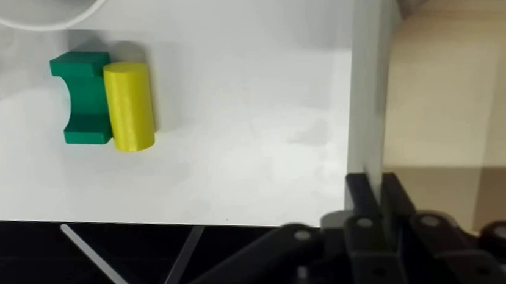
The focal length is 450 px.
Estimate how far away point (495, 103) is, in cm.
21.6
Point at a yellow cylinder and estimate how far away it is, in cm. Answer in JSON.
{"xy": [129, 106], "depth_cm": 31.0}
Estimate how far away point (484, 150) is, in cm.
22.5
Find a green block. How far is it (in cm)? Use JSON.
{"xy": [87, 104], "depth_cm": 32.3}
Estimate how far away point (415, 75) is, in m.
0.208
